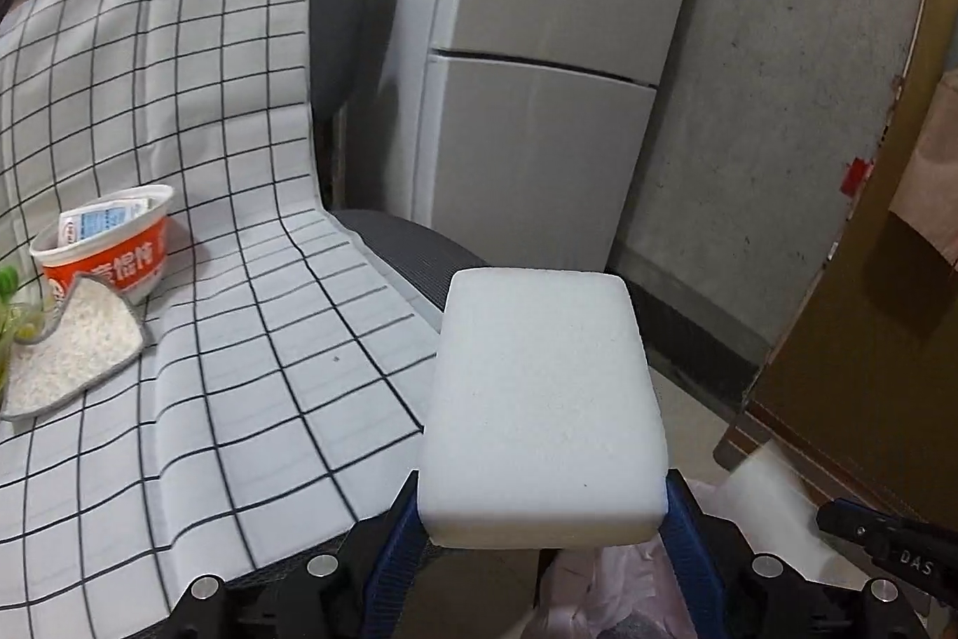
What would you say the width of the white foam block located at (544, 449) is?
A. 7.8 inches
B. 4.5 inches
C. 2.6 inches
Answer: C
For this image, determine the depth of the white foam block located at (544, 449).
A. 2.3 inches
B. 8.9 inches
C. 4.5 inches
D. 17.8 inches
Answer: C
